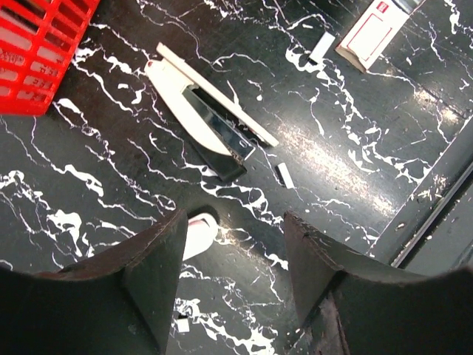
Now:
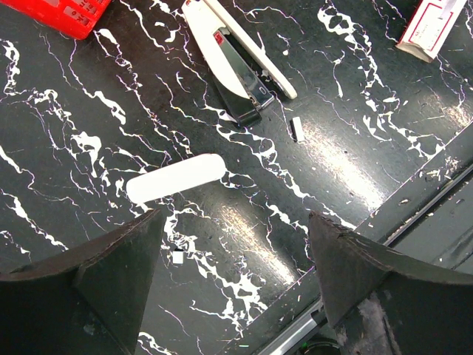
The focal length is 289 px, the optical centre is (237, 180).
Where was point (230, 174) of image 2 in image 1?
[223, 231]
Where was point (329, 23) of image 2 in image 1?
[299, 62]
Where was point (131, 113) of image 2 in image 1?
[108, 183]
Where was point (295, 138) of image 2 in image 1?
[284, 183]
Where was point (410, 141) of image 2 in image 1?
[398, 169]
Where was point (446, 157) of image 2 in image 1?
[433, 177]
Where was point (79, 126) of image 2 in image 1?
[53, 204]
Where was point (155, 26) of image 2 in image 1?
[119, 89]
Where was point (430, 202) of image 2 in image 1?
[425, 222]
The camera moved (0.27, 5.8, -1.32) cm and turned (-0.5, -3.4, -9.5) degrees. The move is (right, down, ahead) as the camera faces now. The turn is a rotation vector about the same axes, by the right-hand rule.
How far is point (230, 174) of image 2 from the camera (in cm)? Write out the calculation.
Match in image 1: (223, 231)
Lens distortion: small
With the camera's turn undone = (223, 231) rotated by (0.5, 3.4, 9.5) degrees = (232, 227)
Parallax in y = 227 - 174 = 53 px
Pixels from centre = 227 - 180 = 47 px
Depth = (focal length · move down - pixels from centre · move ahead) / parallax = (289 · 5.8 - 47 · (-1.32)) / 53 = (1676.2 - (-62.04)) / 53 = 1738.24 / 53 = 32.8 cm
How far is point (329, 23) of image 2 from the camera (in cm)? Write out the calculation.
Match in image 1: (299, 62)
Lens distortion: small
With the camera's turn undone = (299, 62) rotated by (0.5, 3.4, 9.5) degrees = (337, 71)
Parallax in y = 71 - 23 = 48 px
Pixels from centre = 71 - 180 = -109 px
Depth = (focal length · move down - pixels from centre · move ahead) / parallax = (289 · 5.8 - (-109) · (-1.32)) / 48 = (1676.2 - 143.88) / 48 = 1532.32 / 48 = 31.9 cm
